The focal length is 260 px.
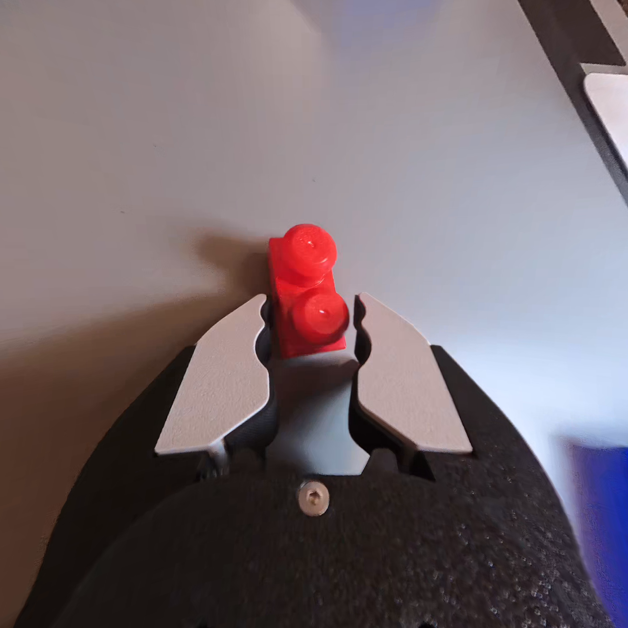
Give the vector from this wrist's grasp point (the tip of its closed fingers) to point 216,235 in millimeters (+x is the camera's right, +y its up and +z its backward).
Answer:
(-57, 37, -9)

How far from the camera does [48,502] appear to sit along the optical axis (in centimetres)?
10.9

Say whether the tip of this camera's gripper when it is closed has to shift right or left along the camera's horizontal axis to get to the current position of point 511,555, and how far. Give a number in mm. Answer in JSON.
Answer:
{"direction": "right", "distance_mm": 32}

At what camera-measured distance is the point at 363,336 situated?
0.099m

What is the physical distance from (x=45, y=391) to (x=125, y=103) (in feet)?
0.550

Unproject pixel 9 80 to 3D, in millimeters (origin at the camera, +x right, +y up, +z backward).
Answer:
(-170, 131, -147)

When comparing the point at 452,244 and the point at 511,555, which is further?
the point at 452,244

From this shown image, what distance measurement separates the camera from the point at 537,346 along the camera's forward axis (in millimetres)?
187

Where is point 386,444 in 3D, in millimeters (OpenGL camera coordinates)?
(18, -33, -67)

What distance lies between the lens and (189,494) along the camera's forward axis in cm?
5.0

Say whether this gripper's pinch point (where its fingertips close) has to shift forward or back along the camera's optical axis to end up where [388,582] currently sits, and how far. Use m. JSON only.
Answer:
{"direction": "back", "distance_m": 0.104}

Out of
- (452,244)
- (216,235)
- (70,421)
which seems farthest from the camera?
(452,244)

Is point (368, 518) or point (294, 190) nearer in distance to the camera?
point (368, 518)

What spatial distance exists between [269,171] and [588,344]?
0.265 metres

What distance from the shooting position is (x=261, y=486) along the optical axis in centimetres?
5.1

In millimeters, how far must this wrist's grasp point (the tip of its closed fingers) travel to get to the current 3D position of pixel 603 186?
315

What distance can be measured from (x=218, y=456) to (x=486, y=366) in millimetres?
176

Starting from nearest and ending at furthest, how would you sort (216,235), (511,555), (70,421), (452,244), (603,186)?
(511,555) < (70,421) < (216,235) < (452,244) < (603,186)

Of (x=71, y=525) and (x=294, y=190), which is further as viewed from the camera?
(x=294, y=190)

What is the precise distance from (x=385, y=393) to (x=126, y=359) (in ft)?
0.405

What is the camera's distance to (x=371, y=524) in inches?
1.82

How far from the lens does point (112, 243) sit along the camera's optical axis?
0.139 metres

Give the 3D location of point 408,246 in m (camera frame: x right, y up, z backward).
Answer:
(0.065, 0.047, -0.182)

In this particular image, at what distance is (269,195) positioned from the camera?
16.8cm

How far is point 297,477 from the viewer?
5.3cm

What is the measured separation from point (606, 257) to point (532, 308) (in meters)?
0.106
